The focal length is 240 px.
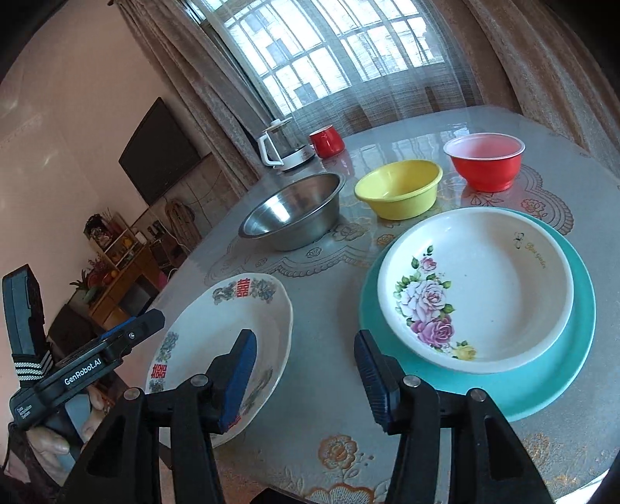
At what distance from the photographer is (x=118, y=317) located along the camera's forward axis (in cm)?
203.8

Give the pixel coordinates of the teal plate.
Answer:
(574,349)

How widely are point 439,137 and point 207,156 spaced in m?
1.49

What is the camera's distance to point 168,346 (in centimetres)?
25.1

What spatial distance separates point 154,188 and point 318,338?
221.6 centimetres

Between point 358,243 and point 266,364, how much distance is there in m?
0.17

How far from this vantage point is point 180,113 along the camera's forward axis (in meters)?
1.19

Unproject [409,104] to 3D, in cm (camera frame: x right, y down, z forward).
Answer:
(47.0, -75.2, 80.4)

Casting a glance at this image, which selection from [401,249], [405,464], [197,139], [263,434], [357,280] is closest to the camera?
[405,464]

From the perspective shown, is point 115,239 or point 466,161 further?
point 115,239

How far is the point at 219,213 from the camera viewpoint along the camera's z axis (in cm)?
177.4

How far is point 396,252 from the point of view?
185mm

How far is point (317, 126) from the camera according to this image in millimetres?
1044

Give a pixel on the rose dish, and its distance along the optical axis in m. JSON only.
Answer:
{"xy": [477, 287], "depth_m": 0.146}

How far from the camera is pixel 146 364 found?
312mm

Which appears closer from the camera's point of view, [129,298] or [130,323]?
[130,323]

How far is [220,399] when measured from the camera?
0.229ft

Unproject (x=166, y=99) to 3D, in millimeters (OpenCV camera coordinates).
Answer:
(-959, -1184, 1119)

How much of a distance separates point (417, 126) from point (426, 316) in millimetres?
665
